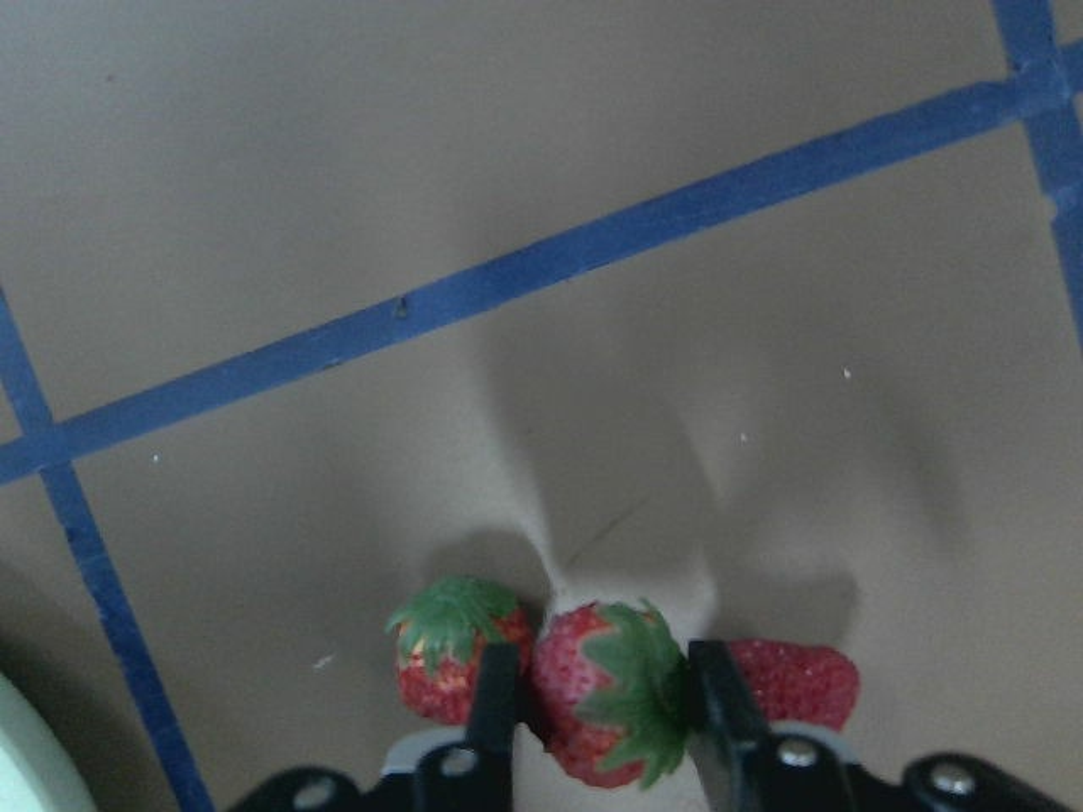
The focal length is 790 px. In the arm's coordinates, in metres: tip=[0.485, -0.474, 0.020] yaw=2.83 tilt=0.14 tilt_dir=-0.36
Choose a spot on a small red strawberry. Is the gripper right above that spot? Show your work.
Small red strawberry: pixel (449, 621)
Spot straight below the gripper: (603, 691)
Gap right in the image ≈ -0.032 m
Gap up in the image ≈ 0.014 m
Image right, in the arm's axes = (cos(yaw), sin(yaw)) = (cos(2.83), sin(2.83)) = (-0.952, 0.307)
Image up, in the arm's axes = (-sin(yaw), cos(yaw)) = (-0.307, -0.952)
Move = gap right × image right + gap up × image up = -0.032 × (-0.952, 0.307) + 0.014 × (-0.307, -0.952) = (0.026, -0.023) m
Target = tip + move = (0.485, -0.474) + (0.026, -0.023) = (0.511, -0.497) m
Length of the move = √(0.026² + (-0.023)²) = 0.035 m
Lined up (within 0.02 m)? 0.035 ≥ 0.02, so no
